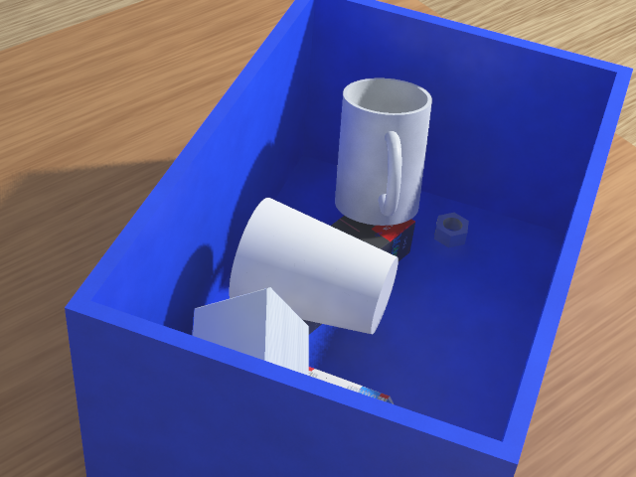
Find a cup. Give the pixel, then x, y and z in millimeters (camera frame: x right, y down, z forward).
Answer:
[313, 268], at (-3, 20, 742)

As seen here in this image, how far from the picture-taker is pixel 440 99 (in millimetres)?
892

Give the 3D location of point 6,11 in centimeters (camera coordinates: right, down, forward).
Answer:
(-62.0, -45.2, 220.2)

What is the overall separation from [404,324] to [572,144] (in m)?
0.196

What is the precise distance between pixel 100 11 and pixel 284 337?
1.694 m

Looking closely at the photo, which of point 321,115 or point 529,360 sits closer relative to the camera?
point 529,360

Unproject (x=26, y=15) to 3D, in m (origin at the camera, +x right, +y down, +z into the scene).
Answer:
(-0.579, -0.443, 2.197)

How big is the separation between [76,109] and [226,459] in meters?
0.464

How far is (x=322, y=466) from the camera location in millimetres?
626

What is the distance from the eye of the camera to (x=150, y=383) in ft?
2.079

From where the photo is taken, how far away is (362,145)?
2.713 feet

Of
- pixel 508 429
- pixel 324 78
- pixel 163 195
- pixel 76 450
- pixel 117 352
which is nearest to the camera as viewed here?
pixel 508 429

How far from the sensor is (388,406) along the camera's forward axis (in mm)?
583

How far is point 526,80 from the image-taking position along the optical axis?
33.53 inches

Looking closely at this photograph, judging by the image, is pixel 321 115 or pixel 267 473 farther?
pixel 321 115

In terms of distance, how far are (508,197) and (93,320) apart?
0.434 meters

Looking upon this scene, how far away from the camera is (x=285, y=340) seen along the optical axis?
66.7 cm

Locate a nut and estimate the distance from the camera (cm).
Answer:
[453, 225], 92.5 cm

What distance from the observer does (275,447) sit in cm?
63.1
